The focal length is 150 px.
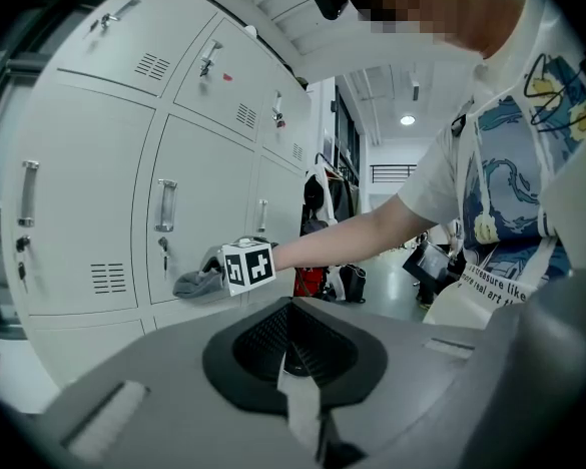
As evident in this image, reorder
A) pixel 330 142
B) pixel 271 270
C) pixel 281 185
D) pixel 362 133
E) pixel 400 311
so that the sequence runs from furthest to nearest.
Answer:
pixel 362 133
pixel 330 142
pixel 400 311
pixel 281 185
pixel 271 270

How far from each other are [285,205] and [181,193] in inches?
15.28

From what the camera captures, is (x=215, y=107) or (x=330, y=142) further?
(x=330, y=142)

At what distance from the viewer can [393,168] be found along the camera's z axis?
5.159 m

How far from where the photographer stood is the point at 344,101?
3536 millimetres

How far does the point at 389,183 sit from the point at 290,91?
248.84 inches

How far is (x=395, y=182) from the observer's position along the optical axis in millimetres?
5180

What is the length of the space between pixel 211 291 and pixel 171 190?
236 mm

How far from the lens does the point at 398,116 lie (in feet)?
12.712

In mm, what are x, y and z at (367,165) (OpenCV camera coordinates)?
(2961, -2703, 5320)

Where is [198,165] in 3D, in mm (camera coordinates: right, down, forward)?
(-223, -160, 302)

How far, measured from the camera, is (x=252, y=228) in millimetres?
474

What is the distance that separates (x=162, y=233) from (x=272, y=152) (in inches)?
16.86

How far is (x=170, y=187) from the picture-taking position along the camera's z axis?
0.856ft

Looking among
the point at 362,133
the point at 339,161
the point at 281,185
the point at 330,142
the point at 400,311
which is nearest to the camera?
the point at 281,185

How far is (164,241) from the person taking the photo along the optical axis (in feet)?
0.883

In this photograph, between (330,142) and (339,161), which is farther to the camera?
(339,161)

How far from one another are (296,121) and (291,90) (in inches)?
6.07

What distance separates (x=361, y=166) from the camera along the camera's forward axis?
210.11 inches

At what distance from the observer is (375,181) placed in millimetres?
5598

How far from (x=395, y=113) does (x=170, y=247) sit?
22.043 ft

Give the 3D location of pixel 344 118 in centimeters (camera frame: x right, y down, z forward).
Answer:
(154.6, -344.3, 368.5)

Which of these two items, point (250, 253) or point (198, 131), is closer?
point (250, 253)
